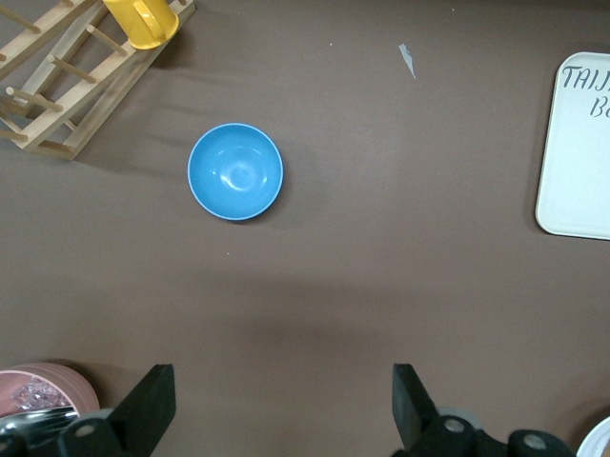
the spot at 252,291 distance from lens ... 58.4 cm.
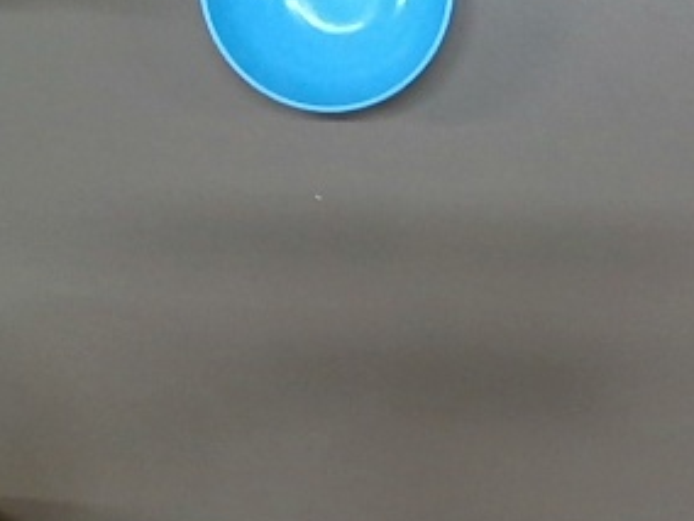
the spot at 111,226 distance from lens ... 60.5 cm.
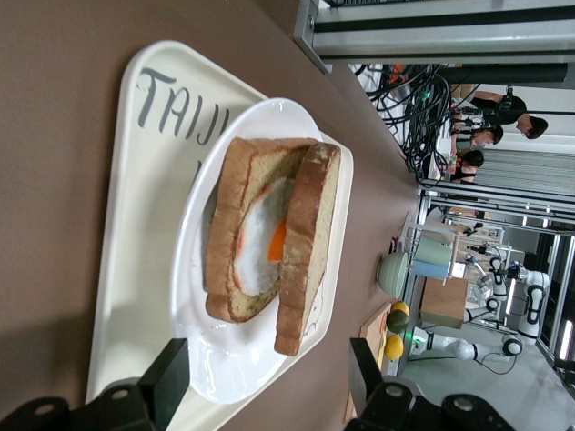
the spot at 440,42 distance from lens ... 28.7 cm.
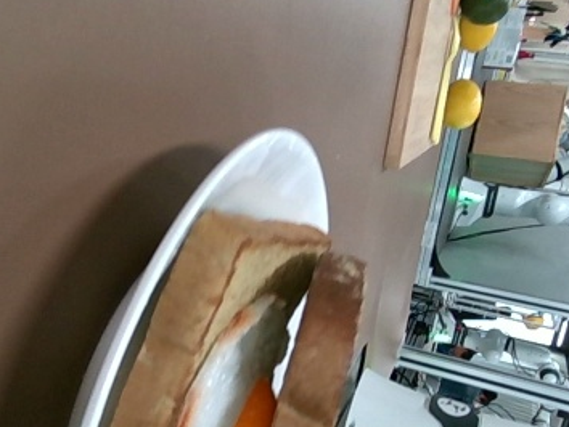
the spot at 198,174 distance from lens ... 23.7 cm.
